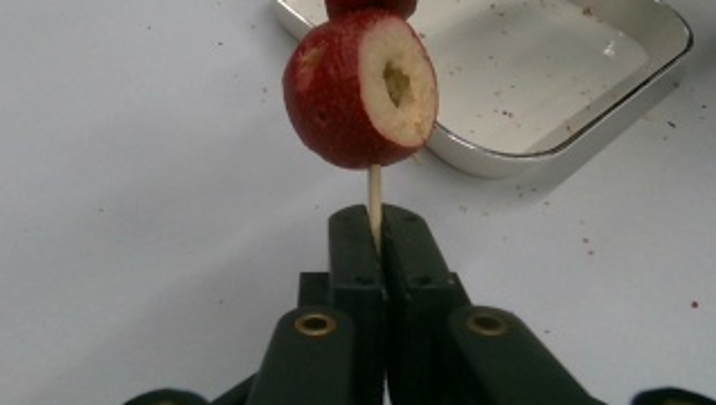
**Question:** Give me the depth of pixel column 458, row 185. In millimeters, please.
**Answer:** 176mm

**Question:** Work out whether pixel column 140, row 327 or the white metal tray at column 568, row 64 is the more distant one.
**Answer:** The white metal tray at column 568, row 64

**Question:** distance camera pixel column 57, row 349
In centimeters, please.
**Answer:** 12.0cm

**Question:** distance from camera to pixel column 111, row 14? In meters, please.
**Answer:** 0.207m

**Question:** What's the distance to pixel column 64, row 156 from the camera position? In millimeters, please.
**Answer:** 158mm

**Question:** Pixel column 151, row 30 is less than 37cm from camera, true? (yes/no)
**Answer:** Yes

